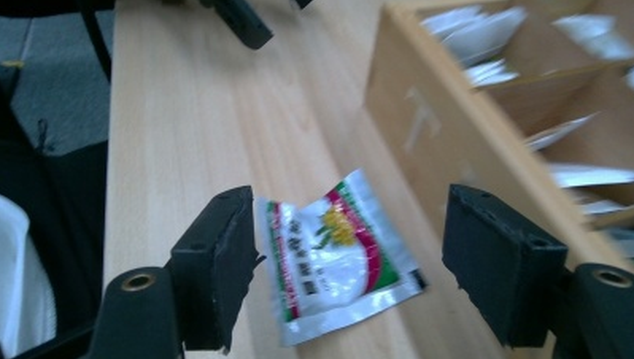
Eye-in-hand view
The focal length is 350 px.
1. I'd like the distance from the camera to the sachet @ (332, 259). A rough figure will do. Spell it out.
Seventeen centimetres
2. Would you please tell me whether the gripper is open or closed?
The gripper is open.
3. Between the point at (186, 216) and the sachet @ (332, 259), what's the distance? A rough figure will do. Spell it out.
Eight centimetres
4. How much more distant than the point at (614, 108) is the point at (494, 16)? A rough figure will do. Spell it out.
Three centimetres
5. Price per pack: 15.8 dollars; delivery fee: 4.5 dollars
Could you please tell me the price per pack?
The price per pack is 15.8 dollars.
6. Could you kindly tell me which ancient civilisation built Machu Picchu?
Machu Picchu was built by the Inca.
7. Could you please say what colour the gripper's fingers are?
The gripper's fingers are black.
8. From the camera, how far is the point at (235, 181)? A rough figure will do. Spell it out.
Twenty-one centimetres
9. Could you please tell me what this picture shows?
A small printed packet lies on a wooden surface between two gripper fingers, beside a wooden box with compartments holding more packets.
